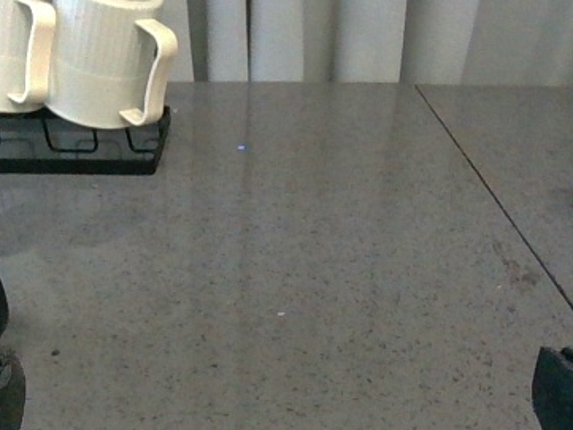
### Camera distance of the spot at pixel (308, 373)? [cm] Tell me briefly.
It's 32.0 cm away.

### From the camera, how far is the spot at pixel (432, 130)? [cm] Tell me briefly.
About 62.0 cm.

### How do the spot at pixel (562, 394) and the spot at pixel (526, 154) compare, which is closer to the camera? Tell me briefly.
Closer: the spot at pixel (562, 394)

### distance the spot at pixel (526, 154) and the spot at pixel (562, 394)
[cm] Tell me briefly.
I get 51.3 cm.

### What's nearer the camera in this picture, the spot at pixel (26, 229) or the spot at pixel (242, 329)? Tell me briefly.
That would be the spot at pixel (242, 329).

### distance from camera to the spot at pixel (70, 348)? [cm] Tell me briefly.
Maybe 32.4 cm.

